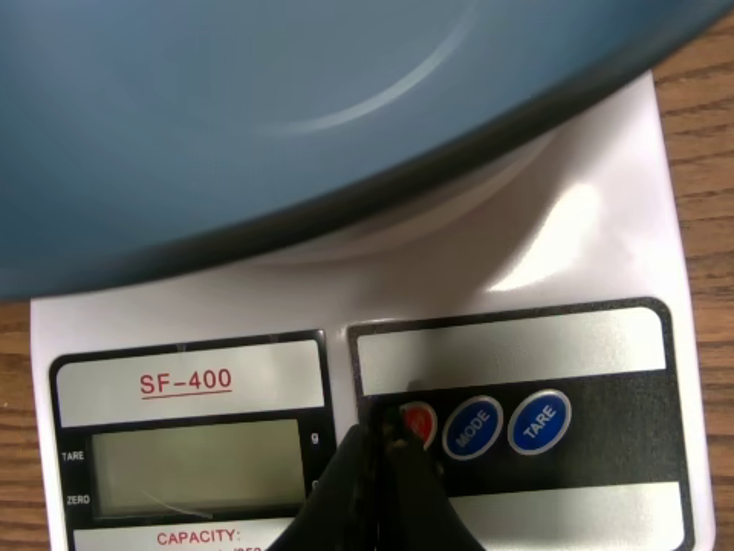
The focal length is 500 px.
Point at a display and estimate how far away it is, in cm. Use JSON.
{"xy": [205, 469], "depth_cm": 11.4}
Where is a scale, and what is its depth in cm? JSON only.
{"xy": [487, 312], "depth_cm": 10.8}
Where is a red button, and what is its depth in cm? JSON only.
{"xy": [419, 415], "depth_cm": 10.9}
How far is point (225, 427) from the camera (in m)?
0.113
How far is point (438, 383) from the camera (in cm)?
10.9
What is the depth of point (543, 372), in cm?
10.6
